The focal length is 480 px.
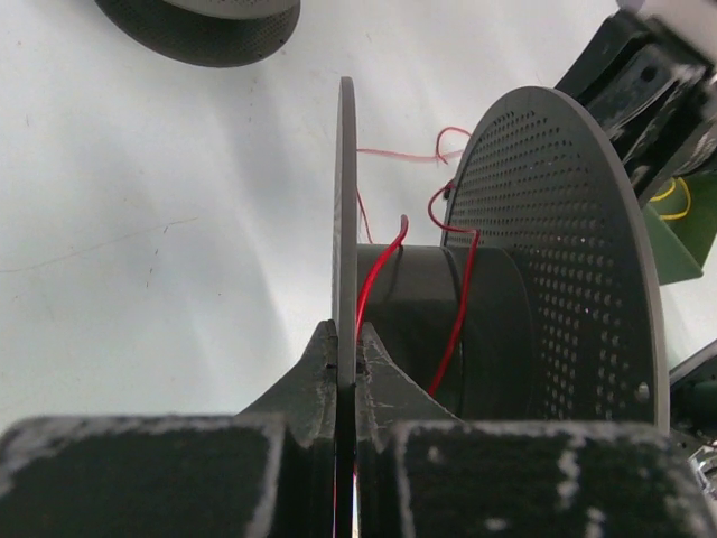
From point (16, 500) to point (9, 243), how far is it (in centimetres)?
37.3

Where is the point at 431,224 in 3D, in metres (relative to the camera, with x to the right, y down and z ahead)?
(0.073, -0.044, 0.483)

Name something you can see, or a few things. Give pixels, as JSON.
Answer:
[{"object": "yellow cable", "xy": [689, 201]}, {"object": "red cable", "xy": [456, 325]}]

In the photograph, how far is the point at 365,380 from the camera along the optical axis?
3.70 inches

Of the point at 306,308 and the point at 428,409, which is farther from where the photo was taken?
the point at 306,308

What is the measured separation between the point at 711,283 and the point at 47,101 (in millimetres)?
786

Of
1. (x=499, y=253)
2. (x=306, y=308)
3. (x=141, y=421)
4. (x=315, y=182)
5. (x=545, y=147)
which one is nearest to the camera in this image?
(x=141, y=421)

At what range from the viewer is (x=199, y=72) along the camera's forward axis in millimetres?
423

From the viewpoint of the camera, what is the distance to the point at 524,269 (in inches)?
6.18

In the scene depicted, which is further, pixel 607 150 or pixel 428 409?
pixel 607 150

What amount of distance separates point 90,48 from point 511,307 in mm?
404

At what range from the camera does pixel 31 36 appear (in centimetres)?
37.2

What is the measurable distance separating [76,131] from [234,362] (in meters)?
0.216

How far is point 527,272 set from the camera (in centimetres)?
15.6

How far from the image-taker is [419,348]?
0.158 metres

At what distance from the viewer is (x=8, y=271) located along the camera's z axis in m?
0.325

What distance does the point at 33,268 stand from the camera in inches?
13.04

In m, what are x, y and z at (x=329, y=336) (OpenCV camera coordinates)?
(-0.007, 0.017, 0.123)
